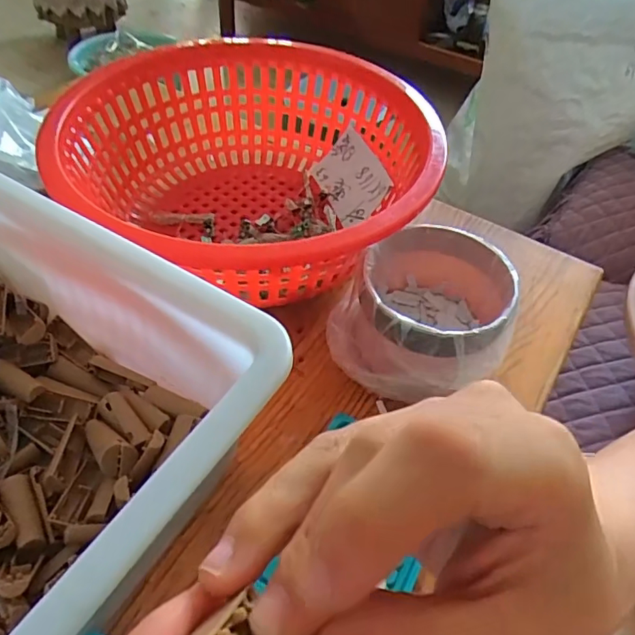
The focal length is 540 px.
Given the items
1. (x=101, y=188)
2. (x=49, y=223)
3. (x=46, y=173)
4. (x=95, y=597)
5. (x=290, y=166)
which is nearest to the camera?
(x=95, y=597)

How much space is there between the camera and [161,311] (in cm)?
33.6

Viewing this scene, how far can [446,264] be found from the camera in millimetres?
454

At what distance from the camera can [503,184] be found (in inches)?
34.99

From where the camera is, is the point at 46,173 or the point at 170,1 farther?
the point at 170,1

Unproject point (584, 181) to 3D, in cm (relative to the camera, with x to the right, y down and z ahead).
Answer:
(42.1, -21.4, 84.5)

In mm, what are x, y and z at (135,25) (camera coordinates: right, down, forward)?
(-642, -1028, 1887)

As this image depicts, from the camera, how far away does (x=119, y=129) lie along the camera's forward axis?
51.0 centimetres

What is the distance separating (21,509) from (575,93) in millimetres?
824

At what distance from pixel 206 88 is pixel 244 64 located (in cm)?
4.6

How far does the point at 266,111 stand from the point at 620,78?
0.531 m

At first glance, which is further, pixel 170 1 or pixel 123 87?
pixel 170 1

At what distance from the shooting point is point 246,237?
0.508 metres

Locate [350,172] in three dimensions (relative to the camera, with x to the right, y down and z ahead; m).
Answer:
(0.034, -0.151, 0.556)

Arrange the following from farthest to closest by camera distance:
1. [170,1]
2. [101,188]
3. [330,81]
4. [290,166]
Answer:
[170,1]
[290,166]
[330,81]
[101,188]

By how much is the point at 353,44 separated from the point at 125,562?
2.056 metres

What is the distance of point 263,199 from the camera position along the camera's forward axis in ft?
1.843

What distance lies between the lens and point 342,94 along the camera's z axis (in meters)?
0.547

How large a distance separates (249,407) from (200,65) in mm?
414

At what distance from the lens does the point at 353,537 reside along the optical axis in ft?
0.306

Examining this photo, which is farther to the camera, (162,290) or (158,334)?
(158,334)

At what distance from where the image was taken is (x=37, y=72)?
1682 mm

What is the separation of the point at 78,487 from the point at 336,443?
261 millimetres
